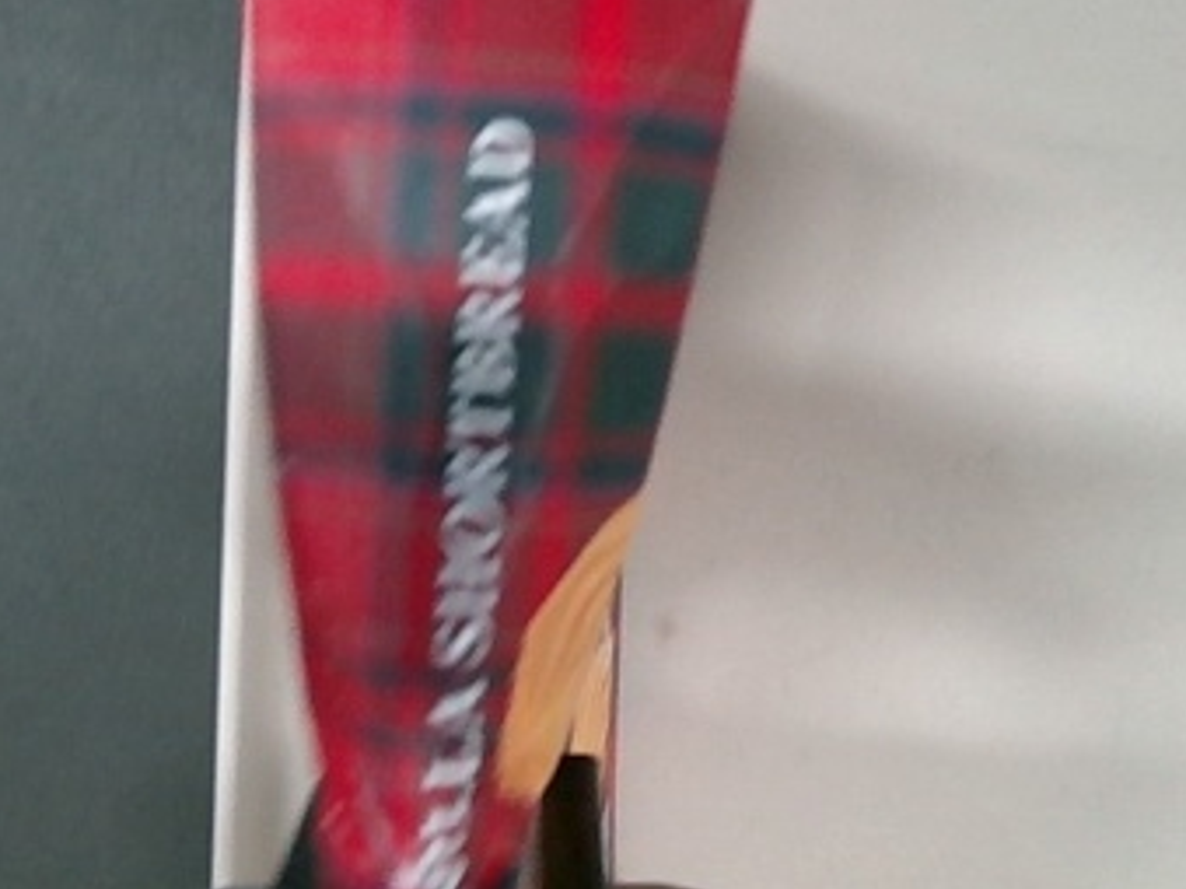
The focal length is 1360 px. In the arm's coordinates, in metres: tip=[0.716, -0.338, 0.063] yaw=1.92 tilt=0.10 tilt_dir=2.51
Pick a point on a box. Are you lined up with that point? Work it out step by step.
Box: at (491, 435)
Where the gripper would land: (451, 816)
Error right in the image ≈ 0.003 m
Error up in the image ≈ 0.054 m
Image right, in the arm's axes = (cos(yaw), sin(yaw)) = (cos(1.92), sin(1.92)) = (-0.342, 0.940)
Image up, in the arm's axes = (-sin(yaw), cos(yaw)) = (-0.940, -0.342)
Move = error right × image right + error up × image up = 0.003 × (-0.342, 0.940) + 0.054 × (-0.940, -0.342) = (-0.052, -0.016) m
Goal = tip + move = (0.716, -0.338) + (-0.052, -0.016) = (0.664, -0.354) m
Length of the move = √((-0.052)² + (-0.016)²) = 0.054 m
Lined up (within 0.02 m)? 0.054 ≥ 0.02, so no
